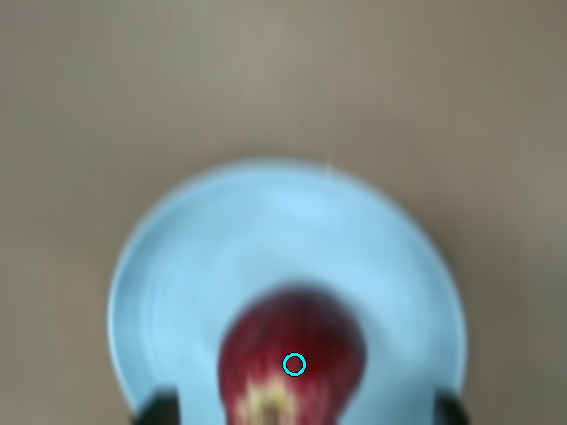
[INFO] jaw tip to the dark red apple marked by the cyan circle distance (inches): 0.8
